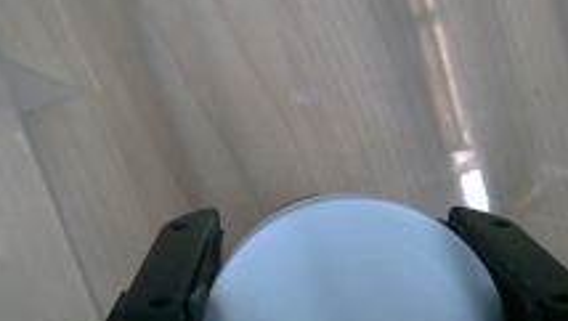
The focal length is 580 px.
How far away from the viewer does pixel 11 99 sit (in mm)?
145

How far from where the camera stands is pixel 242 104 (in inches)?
5.86

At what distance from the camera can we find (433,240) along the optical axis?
8.0 cm

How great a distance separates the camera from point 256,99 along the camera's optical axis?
14.9cm

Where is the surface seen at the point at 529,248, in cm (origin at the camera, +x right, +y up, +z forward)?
(3.7, -1.3, 8.7)

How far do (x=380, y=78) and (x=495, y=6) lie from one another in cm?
3.5

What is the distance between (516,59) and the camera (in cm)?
15.4

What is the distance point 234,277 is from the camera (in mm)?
78

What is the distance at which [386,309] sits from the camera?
0.250 ft

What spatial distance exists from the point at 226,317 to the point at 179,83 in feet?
0.27

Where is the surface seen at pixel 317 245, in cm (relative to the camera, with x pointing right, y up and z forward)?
(0.5, -1.2, 7.9)

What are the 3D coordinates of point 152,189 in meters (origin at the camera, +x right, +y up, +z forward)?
(-0.034, -0.008, 0.148)

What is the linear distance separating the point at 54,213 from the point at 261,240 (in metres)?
0.09

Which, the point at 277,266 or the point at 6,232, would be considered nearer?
the point at 277,266

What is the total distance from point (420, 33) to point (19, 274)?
12.1 cm

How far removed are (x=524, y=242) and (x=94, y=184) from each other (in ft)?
0.34

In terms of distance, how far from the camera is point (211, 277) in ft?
0.30

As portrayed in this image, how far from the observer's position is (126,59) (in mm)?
146

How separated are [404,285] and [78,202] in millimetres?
98

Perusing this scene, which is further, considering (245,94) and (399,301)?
(245,94)
